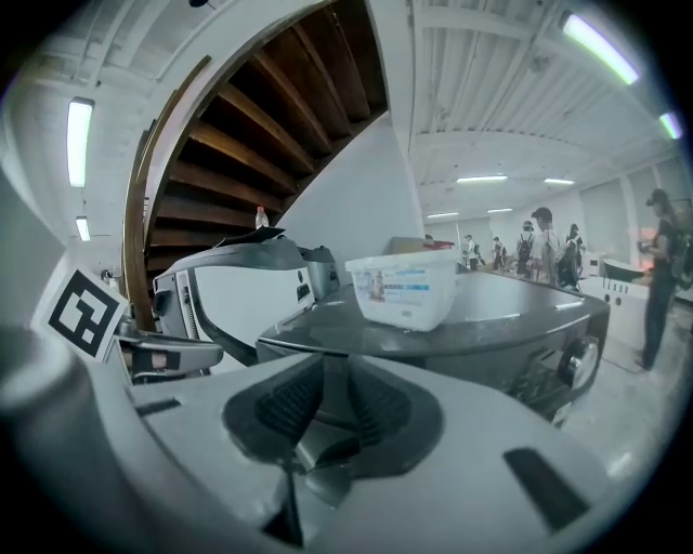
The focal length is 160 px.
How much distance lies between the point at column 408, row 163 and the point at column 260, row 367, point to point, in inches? ~90.9 in.
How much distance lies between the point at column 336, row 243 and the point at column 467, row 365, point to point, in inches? ~62.0 in.
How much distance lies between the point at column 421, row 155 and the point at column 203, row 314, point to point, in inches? ~139.0 in.
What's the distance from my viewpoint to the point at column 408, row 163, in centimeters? ~167.3 cm.
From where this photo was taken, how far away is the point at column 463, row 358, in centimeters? ~13.0 cm.
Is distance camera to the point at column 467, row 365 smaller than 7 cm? No.
